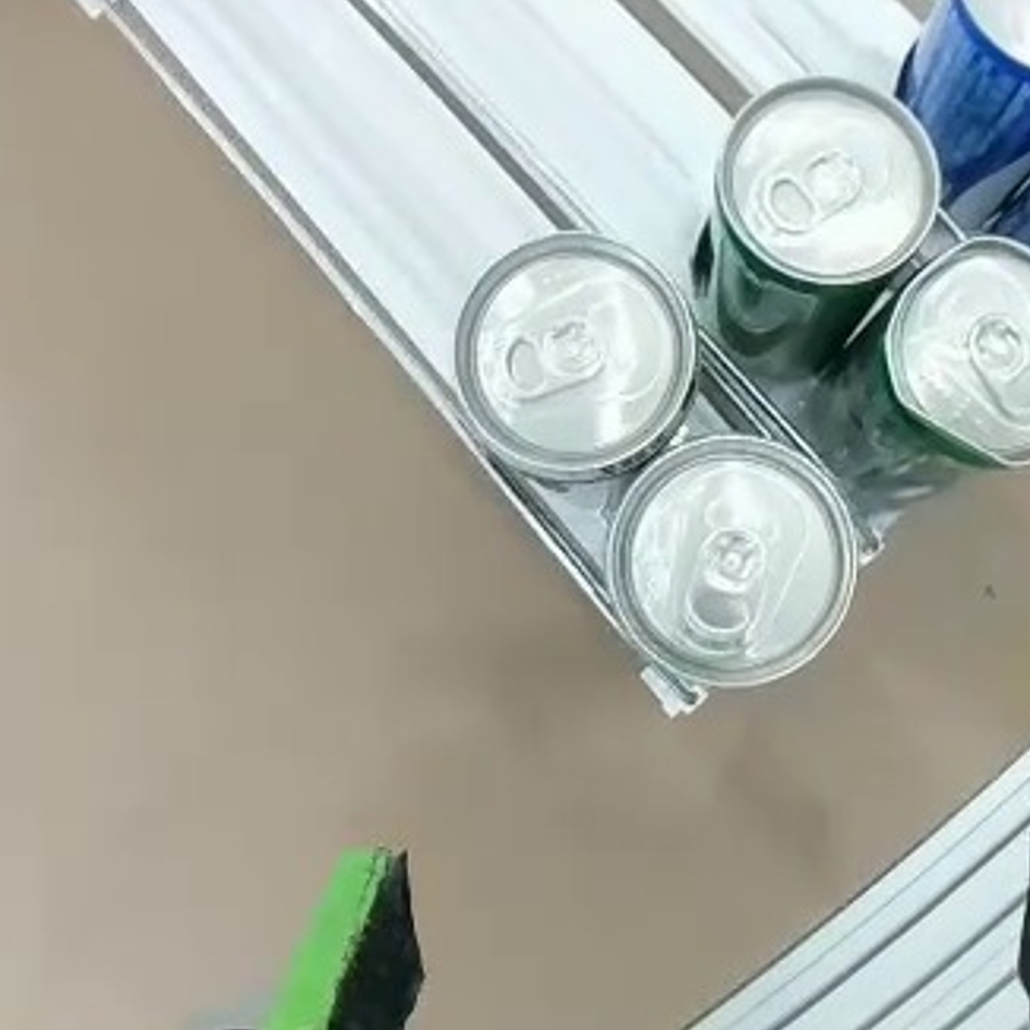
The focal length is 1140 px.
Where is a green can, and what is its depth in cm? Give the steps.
Position in the image: (829, 187)
Edge pixels: (720, 153), (884, 283)
Span in the image = √((884 - 720)² + (283 - 153)²) = 209 px
True span ≈ 4.8 cm
Depth = focal length × true span / span in the image = 1140 × 4.8 / 209 = 26.2 cm
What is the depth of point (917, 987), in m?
0.514
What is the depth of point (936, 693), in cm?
37.9
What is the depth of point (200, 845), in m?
0.404
